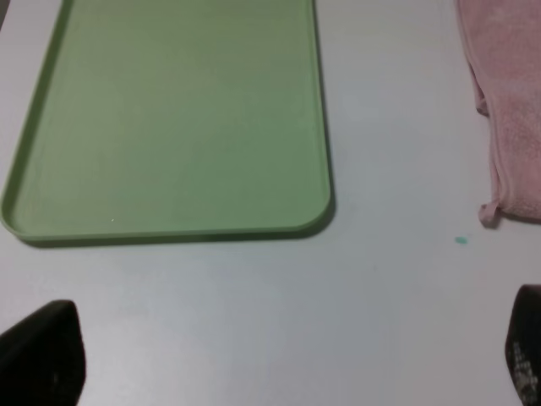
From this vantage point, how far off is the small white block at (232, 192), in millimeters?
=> no small white block in this image
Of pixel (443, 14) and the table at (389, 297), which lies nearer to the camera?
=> table at (389, 297)
